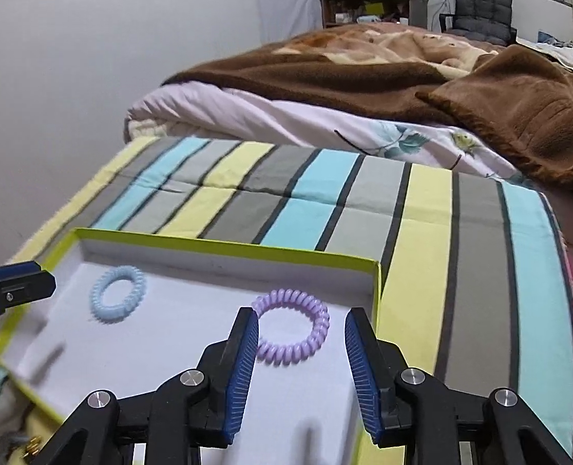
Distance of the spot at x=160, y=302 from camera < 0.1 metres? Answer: No
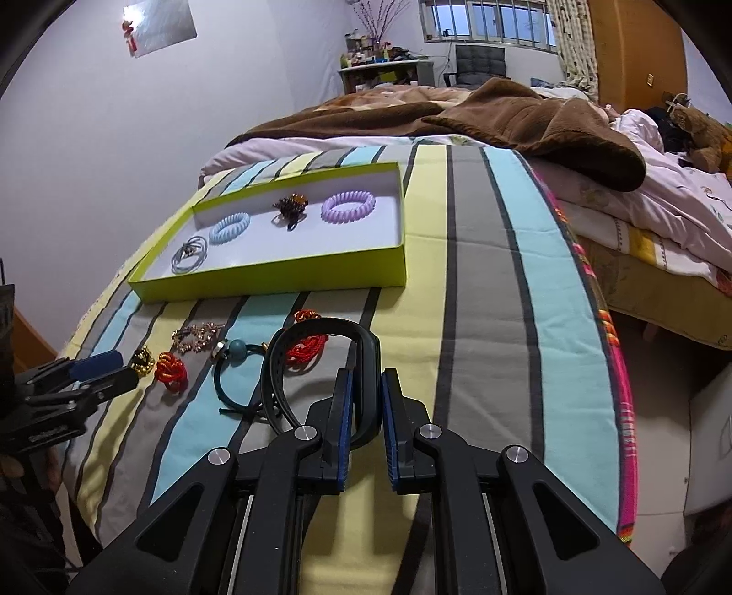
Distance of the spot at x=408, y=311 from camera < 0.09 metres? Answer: No
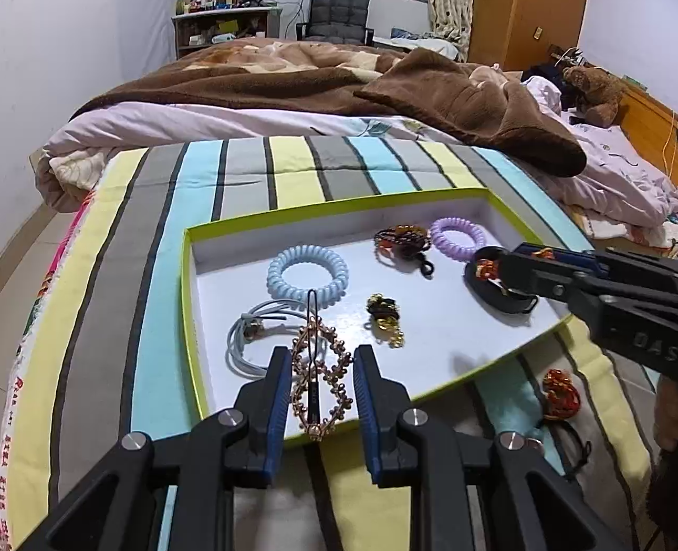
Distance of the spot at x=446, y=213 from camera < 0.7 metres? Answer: Yes
